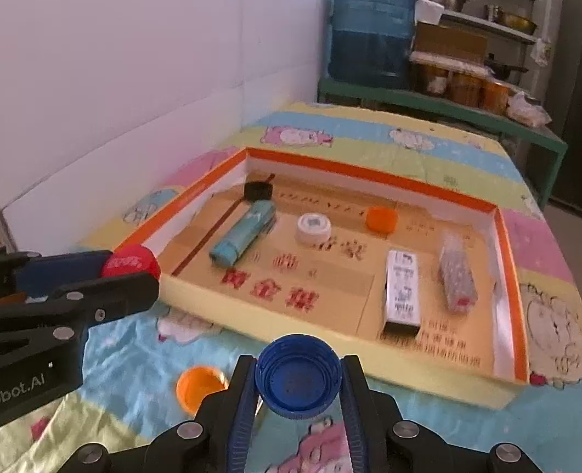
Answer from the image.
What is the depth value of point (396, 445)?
6.3 cm
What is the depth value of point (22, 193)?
23.0 cm
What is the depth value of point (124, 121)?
33.2 cm
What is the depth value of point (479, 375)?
15.5 cm
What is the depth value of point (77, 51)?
24.0 cm
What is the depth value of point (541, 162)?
168.0 cm
